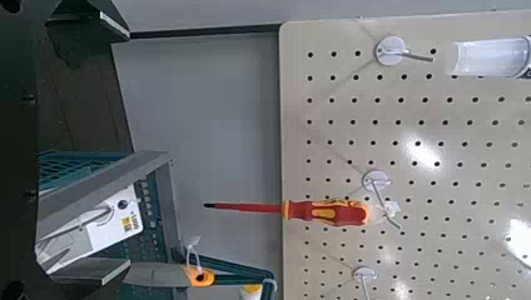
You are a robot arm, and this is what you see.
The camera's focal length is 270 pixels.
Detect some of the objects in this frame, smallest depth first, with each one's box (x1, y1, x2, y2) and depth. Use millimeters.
1. clear plastic tube: [445, 36, 530, 78], 233 mm
2. teal plastic crate: [39, 150, 173, 300], 264 mm
3. orange-handled tool: [204, 200, 371, 226], 314 mm
4. white pegboard hook: [376, 36, 435, 66], 323 mm
5. beige pegboard: [279, 11, 531, 300], 351 mm
6. white pegboard hook: [362, 170, 402, 230], 387 mm
7. white pegboard hook: [352, 268, 378, 300], 448 mm

